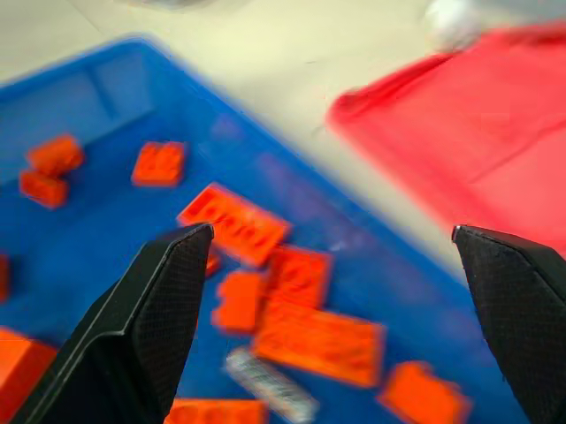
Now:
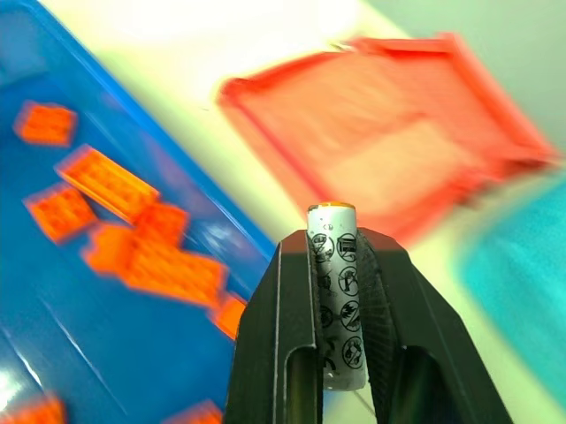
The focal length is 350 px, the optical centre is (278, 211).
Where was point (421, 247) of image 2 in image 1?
out of view
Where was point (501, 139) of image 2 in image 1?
out of view
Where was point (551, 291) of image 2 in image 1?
out of view
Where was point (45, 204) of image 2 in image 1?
hidden
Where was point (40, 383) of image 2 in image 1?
out of view
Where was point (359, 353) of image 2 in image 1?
on the gripper
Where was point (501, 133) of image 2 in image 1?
out of view
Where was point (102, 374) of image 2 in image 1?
out of view
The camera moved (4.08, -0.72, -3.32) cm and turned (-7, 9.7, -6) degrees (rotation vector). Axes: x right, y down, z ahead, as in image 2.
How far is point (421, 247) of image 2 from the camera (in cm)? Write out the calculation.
In image 1: out of view, so can't triangulate
Estimated depth ≈ 30.5 cm
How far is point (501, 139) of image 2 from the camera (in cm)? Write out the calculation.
In image 1: out of view, so can't triangulate
Estimated depth ≈ 37.2 cm
